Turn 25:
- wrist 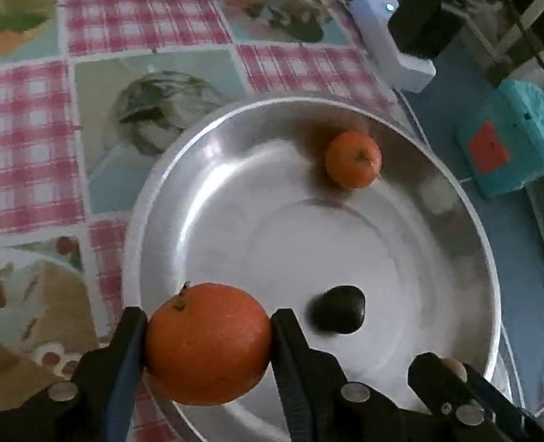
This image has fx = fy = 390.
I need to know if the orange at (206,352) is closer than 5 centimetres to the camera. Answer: No
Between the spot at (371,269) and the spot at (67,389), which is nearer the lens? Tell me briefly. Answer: Going with the spot at (67,389).
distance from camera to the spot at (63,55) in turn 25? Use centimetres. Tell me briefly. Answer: About 22.6 centimetres from the camera.
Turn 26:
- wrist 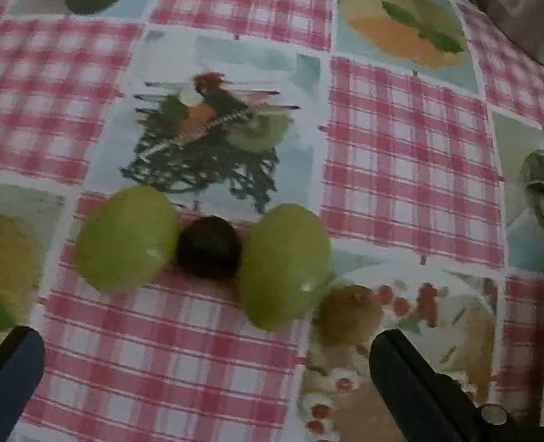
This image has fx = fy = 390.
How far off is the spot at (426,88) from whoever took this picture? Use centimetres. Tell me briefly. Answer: Looks like 24.7 centimetres.
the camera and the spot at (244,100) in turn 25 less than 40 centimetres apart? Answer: Yes
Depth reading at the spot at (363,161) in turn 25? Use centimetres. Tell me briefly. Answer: Somewhere near 23.6 centimetres.
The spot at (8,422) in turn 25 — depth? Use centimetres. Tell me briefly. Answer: Its depth is about 5.9 centimetres.
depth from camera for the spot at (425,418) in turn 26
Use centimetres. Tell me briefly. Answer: Looks like 8.0 centimetres.
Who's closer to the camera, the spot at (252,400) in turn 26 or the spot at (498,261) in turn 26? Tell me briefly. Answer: The spot at (252,400) in turn 26 is closer.
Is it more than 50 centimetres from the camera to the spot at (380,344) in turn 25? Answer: No
